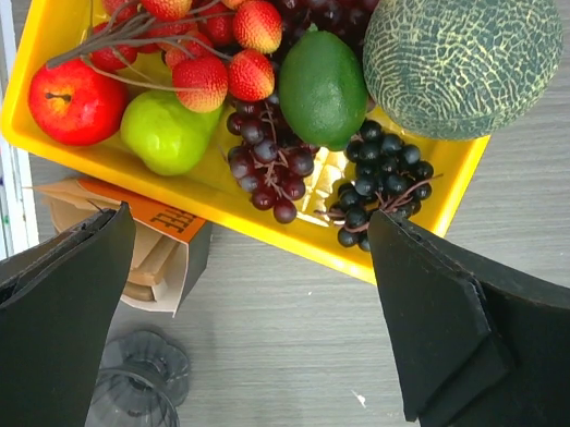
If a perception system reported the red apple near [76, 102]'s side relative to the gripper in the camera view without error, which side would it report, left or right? left
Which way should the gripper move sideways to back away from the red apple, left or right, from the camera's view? right
